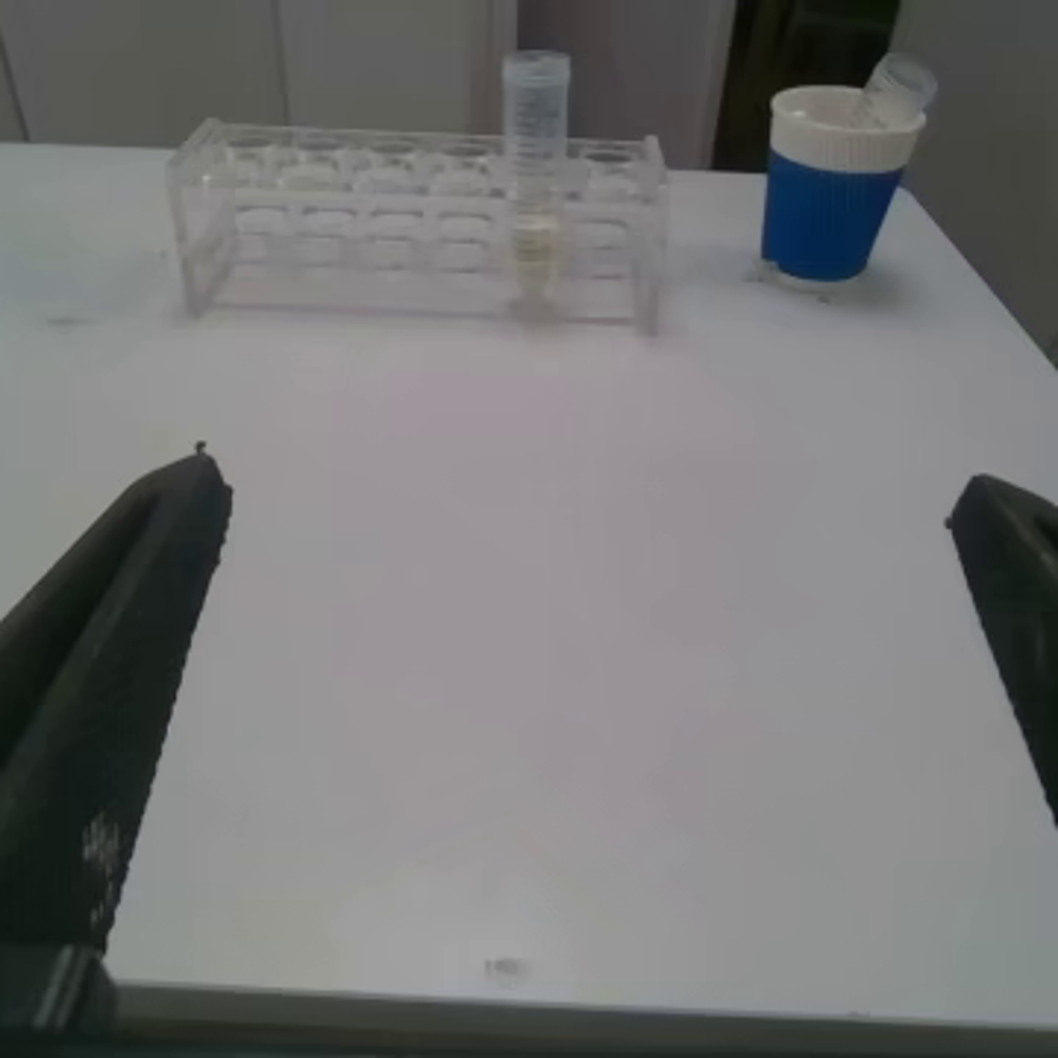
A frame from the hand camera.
Which horizontal direction does the emptied graduated tube take toward the blue-and-white paper cup in this image, right or left?
right
Is the width of the blue-and-white paper cup under 10 centimetres? Answer yes or no.
yes
